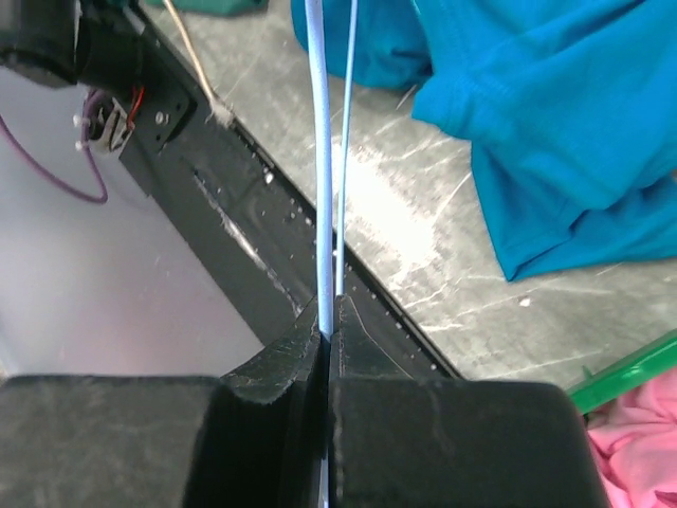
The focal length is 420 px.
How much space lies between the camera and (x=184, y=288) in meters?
0.43

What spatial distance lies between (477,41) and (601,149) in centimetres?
8.7

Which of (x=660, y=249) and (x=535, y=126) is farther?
(x=660, y=249)

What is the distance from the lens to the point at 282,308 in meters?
0.38

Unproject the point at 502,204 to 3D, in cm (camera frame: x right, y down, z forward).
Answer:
(10.8, -3.3, 28.7)

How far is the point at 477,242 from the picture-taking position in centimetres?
30.8

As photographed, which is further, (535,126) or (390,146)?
(390,146)

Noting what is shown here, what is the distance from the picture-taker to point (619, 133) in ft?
0.68

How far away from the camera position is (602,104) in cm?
20.6

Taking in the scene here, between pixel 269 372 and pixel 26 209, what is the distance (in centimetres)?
63.1

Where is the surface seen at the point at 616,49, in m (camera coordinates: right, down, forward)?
(0.131, -0.098, 0.199)

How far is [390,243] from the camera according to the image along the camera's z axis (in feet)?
1.10

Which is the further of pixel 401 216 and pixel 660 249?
pixel 401 216

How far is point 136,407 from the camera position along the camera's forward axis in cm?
3.2

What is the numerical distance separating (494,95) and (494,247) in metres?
0.12

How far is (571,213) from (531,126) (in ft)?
0.27

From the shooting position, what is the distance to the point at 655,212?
0.774 feet
